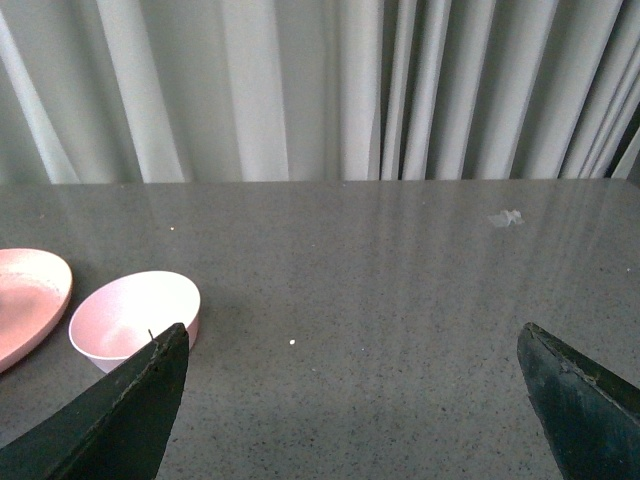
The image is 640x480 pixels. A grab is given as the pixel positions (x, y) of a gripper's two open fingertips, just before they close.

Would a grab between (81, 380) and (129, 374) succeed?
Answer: No

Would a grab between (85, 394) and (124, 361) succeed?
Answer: Yes

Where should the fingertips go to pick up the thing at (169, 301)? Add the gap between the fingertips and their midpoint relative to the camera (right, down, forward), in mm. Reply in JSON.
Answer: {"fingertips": [[53, 352], [121, 337]], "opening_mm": 61, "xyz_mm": [-230, 100, 392]}

